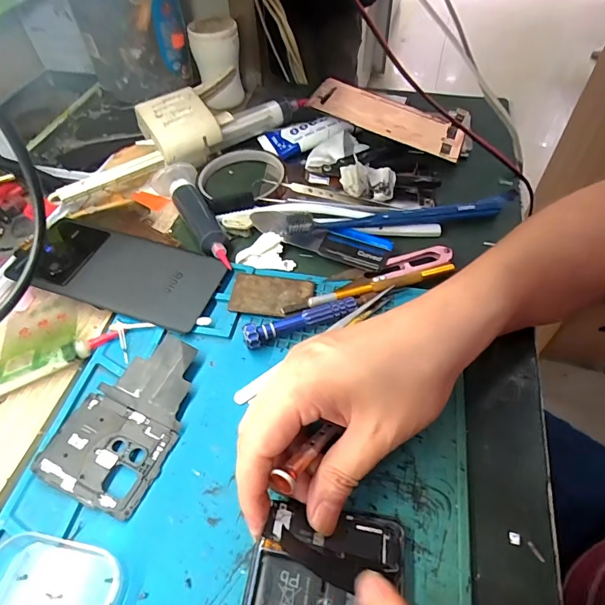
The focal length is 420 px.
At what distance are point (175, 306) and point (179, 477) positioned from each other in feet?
0.394

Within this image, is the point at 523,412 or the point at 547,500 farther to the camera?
the point at 523,412

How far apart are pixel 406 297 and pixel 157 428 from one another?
195 millimetres

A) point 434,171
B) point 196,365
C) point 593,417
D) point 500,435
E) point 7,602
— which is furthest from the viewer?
point 593,417

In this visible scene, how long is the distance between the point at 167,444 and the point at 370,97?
39.9 centimetres

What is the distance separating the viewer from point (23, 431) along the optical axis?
26.7 centimetres

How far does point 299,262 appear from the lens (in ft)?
1.127

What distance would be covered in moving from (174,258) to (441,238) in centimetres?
22.1

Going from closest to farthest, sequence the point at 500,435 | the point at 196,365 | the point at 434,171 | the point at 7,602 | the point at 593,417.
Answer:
the point at 7,602, the point at 500,435, the point at 196,365, the point at 434,171, the point at 593,417

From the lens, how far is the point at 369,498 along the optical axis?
0.232 metres

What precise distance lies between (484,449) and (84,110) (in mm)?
536

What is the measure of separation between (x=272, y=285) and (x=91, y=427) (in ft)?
0.501

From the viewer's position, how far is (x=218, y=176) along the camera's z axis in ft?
1.393

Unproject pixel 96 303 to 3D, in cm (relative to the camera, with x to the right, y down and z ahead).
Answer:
(-15.2, 0.1, 31.2)

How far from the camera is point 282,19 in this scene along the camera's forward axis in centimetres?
44.6

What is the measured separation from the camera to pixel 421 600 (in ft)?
0.665

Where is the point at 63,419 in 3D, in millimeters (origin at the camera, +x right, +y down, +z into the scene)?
(-147, 72, 260)

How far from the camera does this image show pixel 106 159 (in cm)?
42.8

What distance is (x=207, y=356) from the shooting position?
0.955 feet

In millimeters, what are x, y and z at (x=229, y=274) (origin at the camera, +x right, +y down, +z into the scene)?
(-57, -22, 334)

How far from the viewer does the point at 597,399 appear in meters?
1.116

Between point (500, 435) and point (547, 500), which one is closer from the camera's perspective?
point (547, 500)

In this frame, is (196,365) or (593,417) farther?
(593,417)
